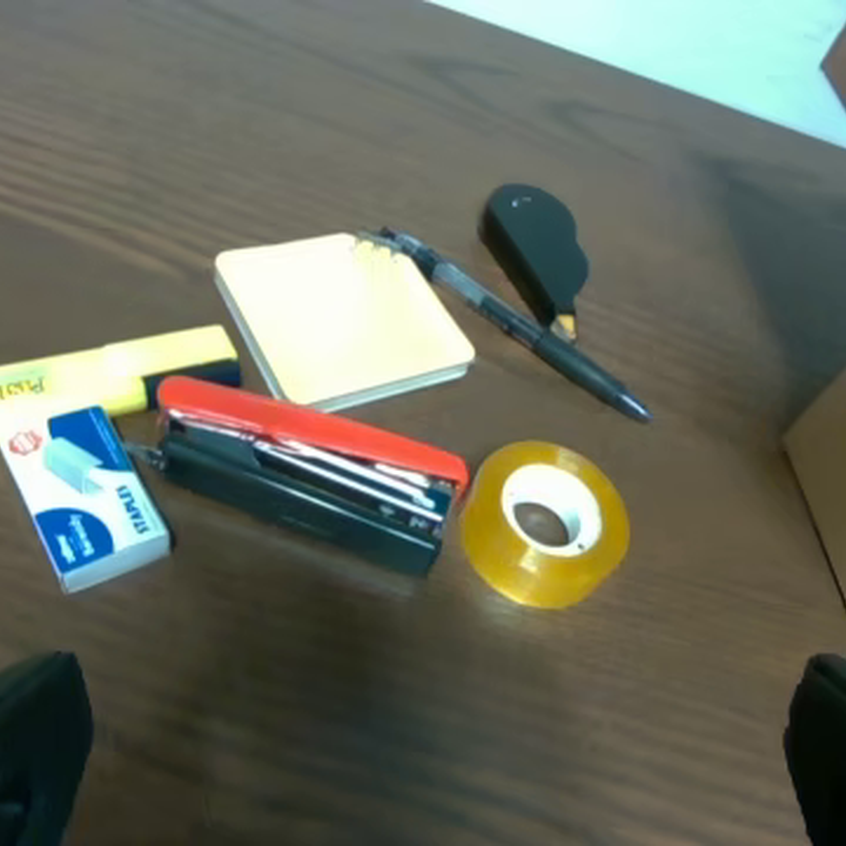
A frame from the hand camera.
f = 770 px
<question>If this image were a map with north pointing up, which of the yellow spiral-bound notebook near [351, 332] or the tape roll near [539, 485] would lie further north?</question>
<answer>The yellow spiral-bound notebook.</answer>
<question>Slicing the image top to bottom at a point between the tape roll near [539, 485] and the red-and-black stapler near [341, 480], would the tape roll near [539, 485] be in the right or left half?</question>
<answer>Right.</answer>
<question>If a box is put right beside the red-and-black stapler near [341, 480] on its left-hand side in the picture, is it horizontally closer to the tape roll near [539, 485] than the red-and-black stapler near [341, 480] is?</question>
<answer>No.</answer>
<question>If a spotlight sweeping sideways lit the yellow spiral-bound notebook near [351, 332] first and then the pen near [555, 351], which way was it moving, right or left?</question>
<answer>Right.</answer>
